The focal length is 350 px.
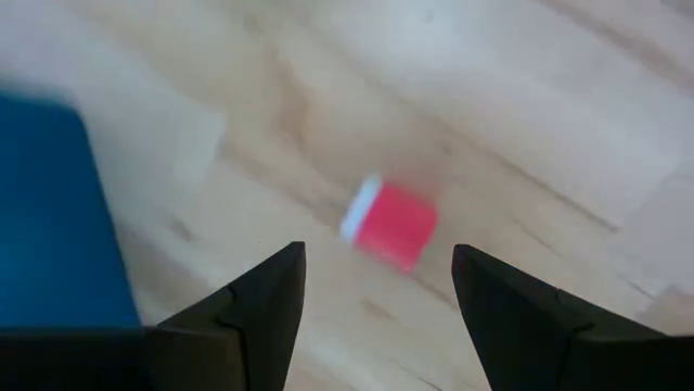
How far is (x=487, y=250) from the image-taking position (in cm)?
16.8

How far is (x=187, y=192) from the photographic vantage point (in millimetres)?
201

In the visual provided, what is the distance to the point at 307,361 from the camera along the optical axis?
8.08 inches

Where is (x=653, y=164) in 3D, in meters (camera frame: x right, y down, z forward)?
(0.128, -0.014, 0.145)

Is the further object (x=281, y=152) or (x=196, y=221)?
(x=196, y=221)

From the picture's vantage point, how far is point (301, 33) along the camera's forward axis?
16.8cm

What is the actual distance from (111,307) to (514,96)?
0.25 meters

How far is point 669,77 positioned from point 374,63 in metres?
0.12

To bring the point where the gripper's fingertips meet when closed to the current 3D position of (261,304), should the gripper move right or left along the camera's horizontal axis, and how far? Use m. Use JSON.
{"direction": "left", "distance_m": 0.027}

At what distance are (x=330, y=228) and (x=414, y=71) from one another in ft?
0.29

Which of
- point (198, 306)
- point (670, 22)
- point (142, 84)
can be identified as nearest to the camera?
point (198, 306)

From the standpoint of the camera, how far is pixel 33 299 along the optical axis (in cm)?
16.6

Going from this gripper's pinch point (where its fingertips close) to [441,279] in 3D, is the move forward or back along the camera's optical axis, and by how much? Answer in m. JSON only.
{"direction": "forward", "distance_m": 0.067}

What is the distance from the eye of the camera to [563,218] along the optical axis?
0.16 metres

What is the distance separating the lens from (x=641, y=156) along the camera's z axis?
146 millimetres

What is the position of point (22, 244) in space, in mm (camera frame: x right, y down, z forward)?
(-153, 22, 164)

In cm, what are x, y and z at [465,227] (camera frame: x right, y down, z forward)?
(5.7, 1.4, 16.8)

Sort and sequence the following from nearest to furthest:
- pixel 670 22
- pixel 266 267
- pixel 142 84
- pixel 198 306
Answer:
pixel 198 306 < pixel 266 267 < pixel 670 22 < pixel 142 84

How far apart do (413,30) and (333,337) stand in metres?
0.16

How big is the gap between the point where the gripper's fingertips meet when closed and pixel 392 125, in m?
0.08

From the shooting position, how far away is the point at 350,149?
0.17 metres

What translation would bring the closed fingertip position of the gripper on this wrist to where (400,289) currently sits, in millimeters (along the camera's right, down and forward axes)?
(17, 29, 74)

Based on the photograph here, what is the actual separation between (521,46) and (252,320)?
151mm

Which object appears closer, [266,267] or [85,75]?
[266,267]

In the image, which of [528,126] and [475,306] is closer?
[475,306]

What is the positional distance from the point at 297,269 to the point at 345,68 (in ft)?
0.36

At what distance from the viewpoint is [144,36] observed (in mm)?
188
